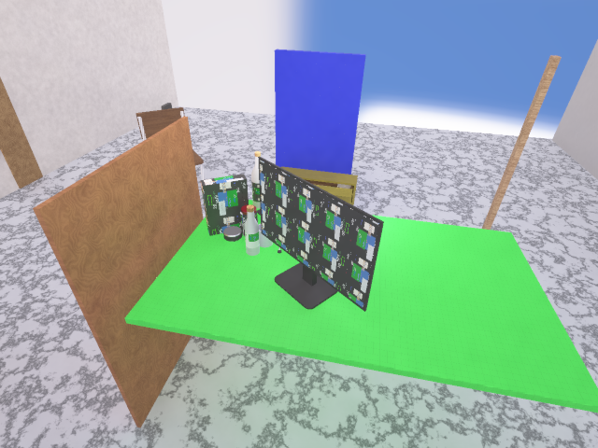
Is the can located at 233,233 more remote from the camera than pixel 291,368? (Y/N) N
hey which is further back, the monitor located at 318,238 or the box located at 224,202 The box is further away.
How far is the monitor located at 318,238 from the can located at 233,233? It comes to 0.54 m.
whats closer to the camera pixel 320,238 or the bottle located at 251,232 Should be pixel 320,238.
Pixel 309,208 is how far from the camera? About 1.15 m from the camera.
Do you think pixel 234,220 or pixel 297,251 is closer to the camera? Pretty sure it's pixel 297,251.
